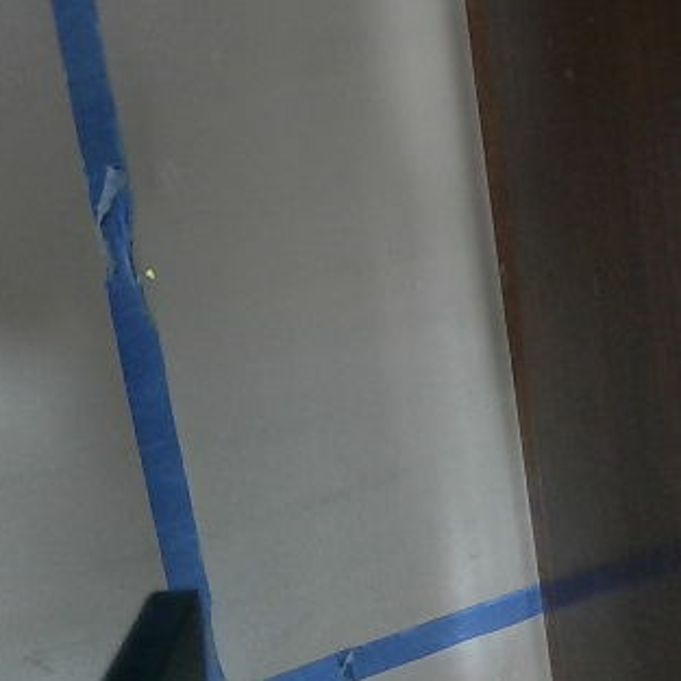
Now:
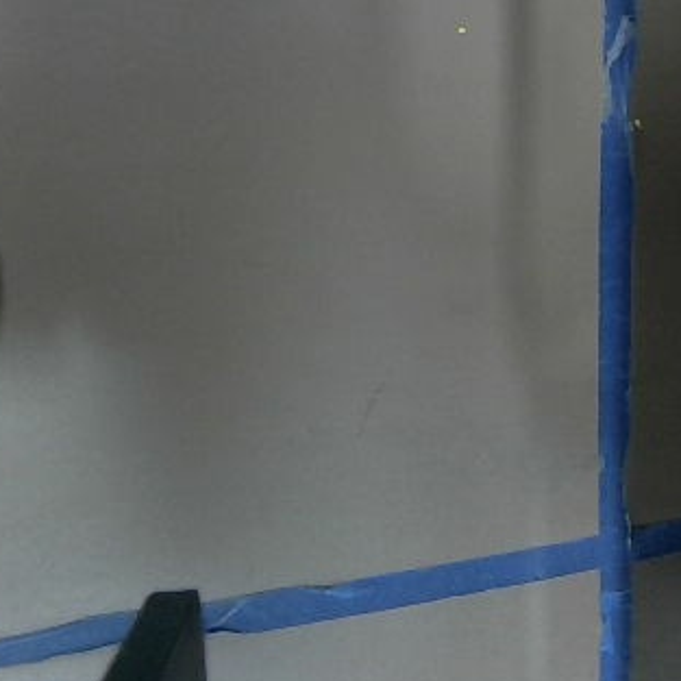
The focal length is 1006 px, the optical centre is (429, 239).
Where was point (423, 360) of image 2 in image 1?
out of view
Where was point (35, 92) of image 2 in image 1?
out of view
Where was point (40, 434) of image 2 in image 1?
out of view
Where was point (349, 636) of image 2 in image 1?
out of view
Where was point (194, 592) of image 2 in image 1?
on the gripper
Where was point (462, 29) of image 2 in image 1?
out of view
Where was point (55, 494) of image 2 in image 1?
out of view
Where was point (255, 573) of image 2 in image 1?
out of view
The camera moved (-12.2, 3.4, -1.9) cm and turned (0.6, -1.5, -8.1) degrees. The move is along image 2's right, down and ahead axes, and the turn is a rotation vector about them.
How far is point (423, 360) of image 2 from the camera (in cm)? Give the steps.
In image 1: out of view, so can't triangulate
Depth ≈ 26.6 cm
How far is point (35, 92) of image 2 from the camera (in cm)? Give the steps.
In image 1: out of view, so can't triangulate
Depth ≈ 22.8 cm
